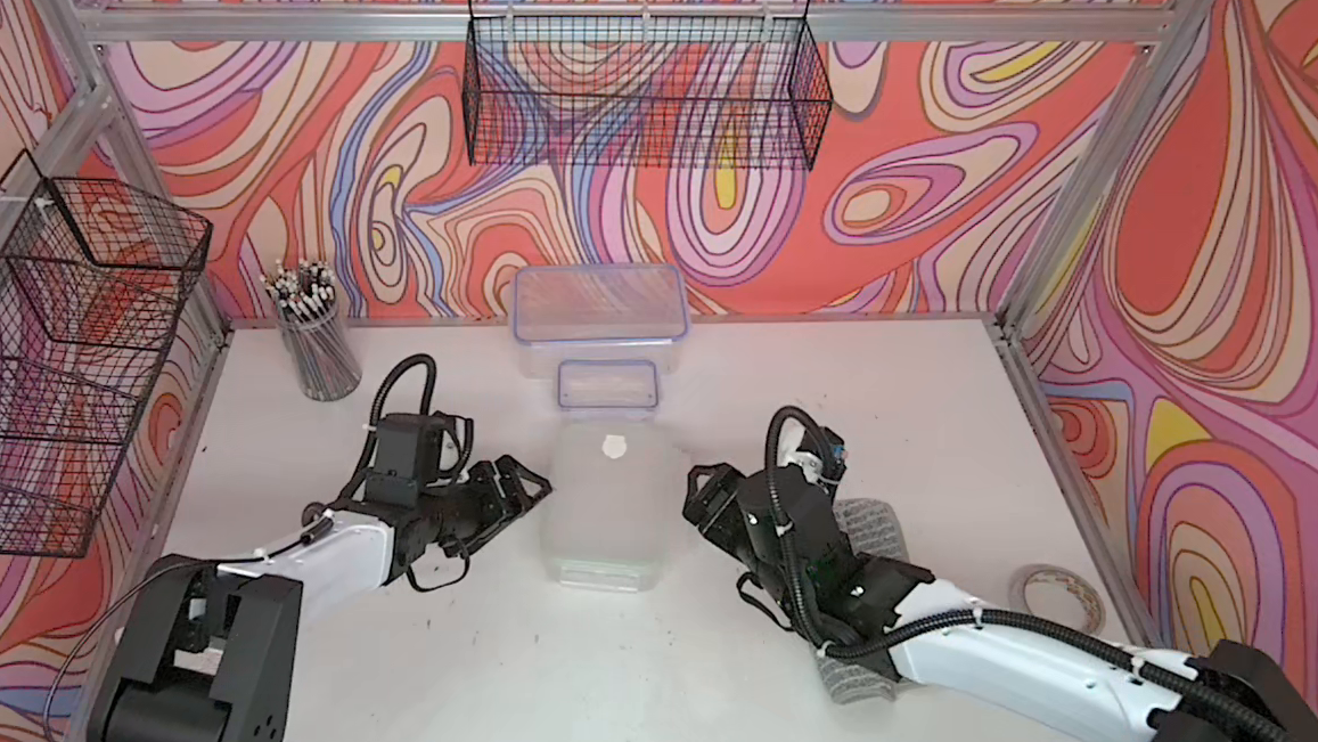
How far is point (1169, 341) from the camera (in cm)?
93.4
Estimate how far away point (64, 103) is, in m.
0.912
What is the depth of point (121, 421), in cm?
72.1
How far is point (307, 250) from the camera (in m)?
1.164
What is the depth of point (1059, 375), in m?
1.154
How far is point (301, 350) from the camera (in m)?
1.061
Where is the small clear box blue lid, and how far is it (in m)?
(575, 383), 1.136 m
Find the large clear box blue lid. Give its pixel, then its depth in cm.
(559, 314), 126.2 cm
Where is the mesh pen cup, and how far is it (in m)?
(327, 365), 1.092 m
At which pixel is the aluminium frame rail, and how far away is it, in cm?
(463, 22), 87.8 cm
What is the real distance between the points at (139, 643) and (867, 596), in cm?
49.0
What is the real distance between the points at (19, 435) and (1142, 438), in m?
1.191
